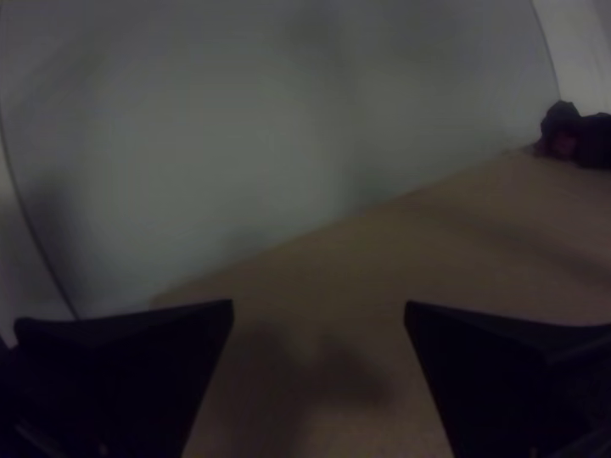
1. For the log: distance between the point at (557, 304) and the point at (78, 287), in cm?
Approximately 94.5 cm.
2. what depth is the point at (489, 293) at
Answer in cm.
Approximately 23.0 cm.
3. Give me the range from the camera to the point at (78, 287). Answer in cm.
Approximately 60.8 cm.
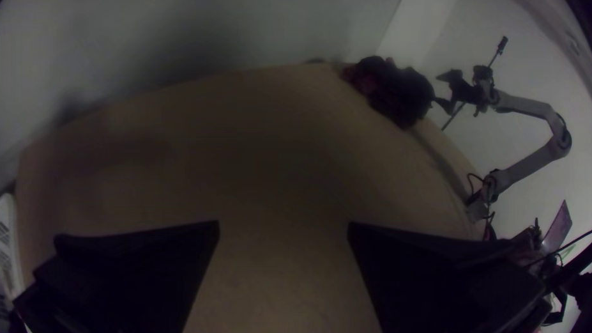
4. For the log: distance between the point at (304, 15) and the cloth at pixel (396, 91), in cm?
Approximately 39.5 cm.
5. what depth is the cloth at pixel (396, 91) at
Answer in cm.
Approximately 59.3 cm.
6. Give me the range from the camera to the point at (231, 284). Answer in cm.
Approximately 23.2 cm.
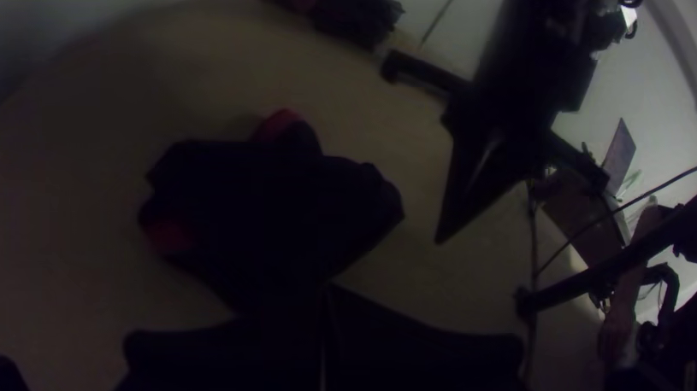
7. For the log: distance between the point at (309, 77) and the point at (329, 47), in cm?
Approximately 12.7 cm.
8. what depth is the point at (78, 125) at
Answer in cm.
Approximately 20.4 cm.
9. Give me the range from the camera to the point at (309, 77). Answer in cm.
Approximately 39.5 cm.
